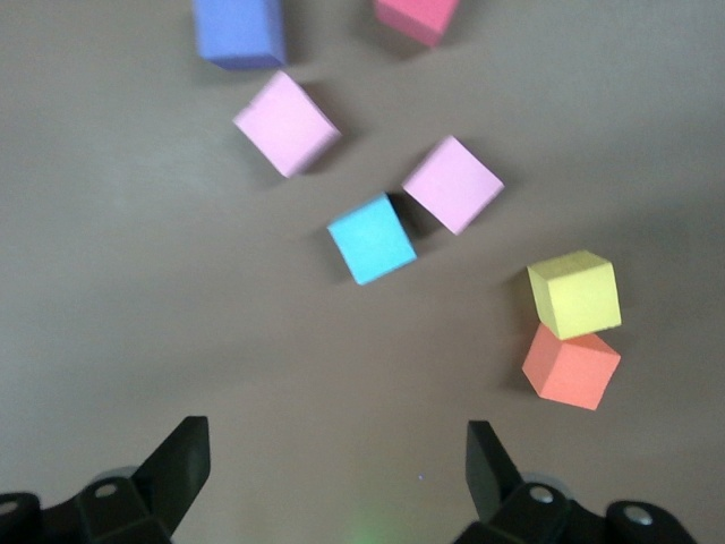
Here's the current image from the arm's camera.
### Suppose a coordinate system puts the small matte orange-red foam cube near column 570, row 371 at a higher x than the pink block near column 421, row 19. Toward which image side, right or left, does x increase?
Right.

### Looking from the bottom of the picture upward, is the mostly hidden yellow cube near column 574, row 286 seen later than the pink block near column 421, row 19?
No.

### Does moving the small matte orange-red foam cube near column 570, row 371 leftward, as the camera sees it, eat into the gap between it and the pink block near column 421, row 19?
Yes.

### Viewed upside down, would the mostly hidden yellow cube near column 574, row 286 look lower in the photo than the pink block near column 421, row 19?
No.

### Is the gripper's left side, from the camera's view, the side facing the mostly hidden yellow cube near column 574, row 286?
No.

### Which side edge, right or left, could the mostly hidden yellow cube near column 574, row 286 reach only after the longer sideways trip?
Left.

